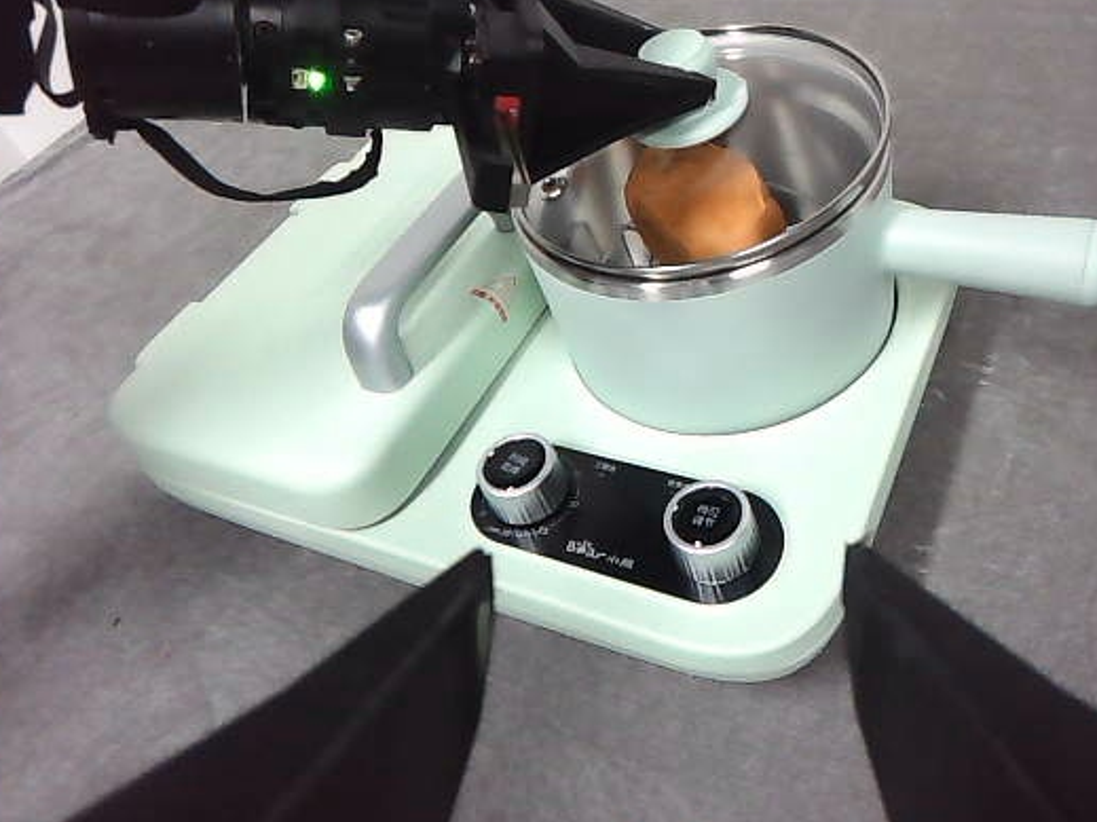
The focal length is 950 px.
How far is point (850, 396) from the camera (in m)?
0.397
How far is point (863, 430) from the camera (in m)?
0.383
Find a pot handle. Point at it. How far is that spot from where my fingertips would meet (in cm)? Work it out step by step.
Where the fingertips would meet: at (669, 578), depth ~ 12.3 cm
Pot handle: at (1028, 256), depth ~ 34.6 cm
Forward = object depth - fingertip depth = 34.6 - 12.3 = 22.3 cm
Right of the fingertips ~ 13.2 cm
Down from the fingertips ~ -6.3 cm
Total distance = sqrt(forward**2 + right**2 + down**2) = sqrt(22.3**2 + 13.2**2 + (-6.3)**2) = 26.7 cm
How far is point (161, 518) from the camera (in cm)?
50.9
